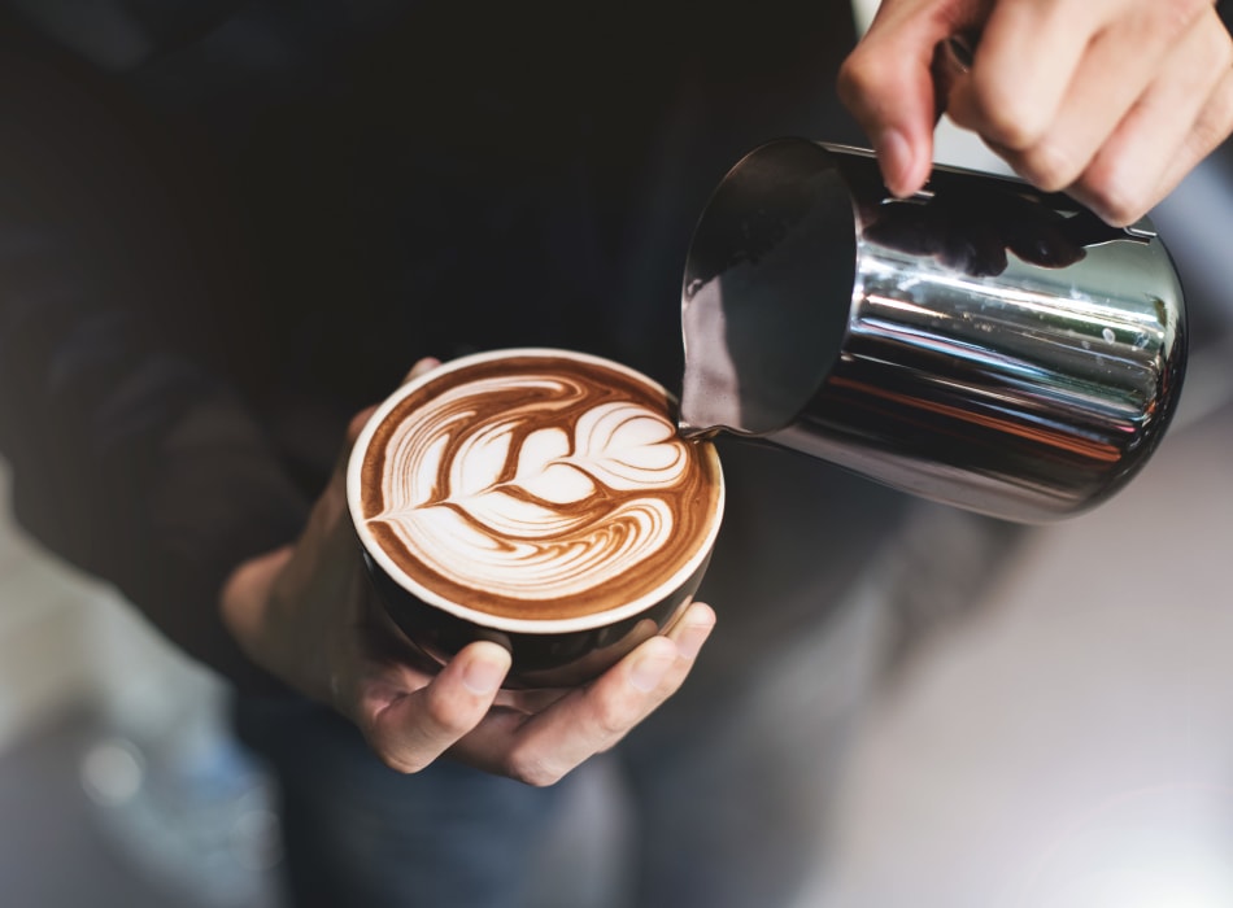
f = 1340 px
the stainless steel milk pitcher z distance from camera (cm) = 31.6
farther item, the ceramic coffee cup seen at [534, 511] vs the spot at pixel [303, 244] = spot at pixel [303, 244]
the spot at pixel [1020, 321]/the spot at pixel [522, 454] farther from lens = spot at pixel [522, 454]
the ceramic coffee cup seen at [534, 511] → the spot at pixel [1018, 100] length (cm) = 15.9
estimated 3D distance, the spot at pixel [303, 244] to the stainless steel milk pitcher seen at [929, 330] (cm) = 27.6
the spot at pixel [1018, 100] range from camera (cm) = 29.4
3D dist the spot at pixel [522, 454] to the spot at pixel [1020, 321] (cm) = 13.9
